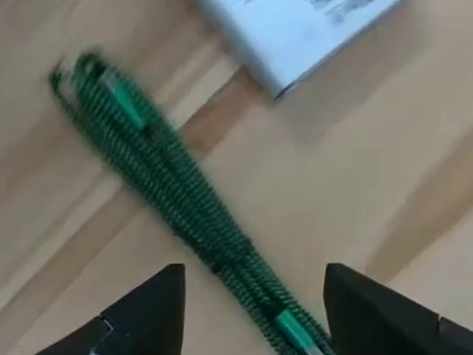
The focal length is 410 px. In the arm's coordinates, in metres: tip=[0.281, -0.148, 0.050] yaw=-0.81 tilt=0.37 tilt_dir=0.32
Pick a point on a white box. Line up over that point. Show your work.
White box: pixel (289, 20)
Spot straight below the gripper: (229, 260)
Gap right in the image ≈ 0.022 m
Gap up in the image ≈ 0.093 m
Image right, in the arm's axes = (cos(yaw), sin(yaw)) = (cos(-0.81), sin(-0.81)) = (0.689, -0.724)
Image up, in the arm's axes = (-sin(yaw), cos(yaw)) = (0.724, 0.689)
Move = gap right × image right + gap up × image up = 0.022 × (0.689, -0.724) + 0.093 × (0.724, 0.689) = (0.082, 0.048) m
Target = tip + move = (0.281, -0.148) + (0.082, 0.048) = (0.363, -0.100) m
Distance to move = √(0.082² + 0.048²) = 0.095 m
Lined up before the move (within 0.02 m)? 0.095 ≥ 0.02, so no
